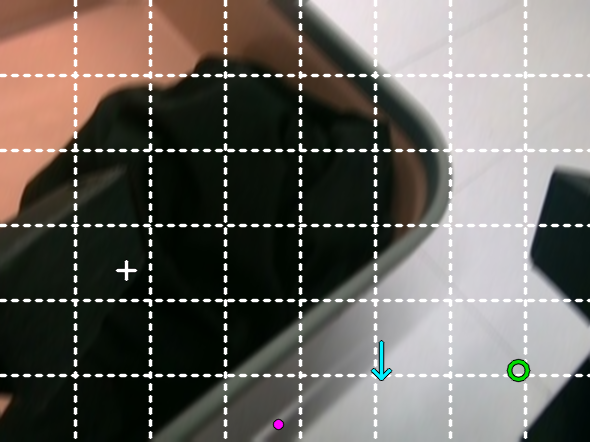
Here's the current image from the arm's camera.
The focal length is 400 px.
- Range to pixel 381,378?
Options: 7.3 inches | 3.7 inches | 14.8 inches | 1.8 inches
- 7.3 inches
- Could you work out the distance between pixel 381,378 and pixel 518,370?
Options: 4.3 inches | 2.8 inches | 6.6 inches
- 2.8 inches
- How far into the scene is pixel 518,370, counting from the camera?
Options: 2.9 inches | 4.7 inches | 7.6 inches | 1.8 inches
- 7.6 inches
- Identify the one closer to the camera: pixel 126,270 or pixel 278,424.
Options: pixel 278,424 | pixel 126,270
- pixel 126,270
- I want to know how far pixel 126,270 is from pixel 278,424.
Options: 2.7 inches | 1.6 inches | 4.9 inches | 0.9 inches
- 4.9 inches
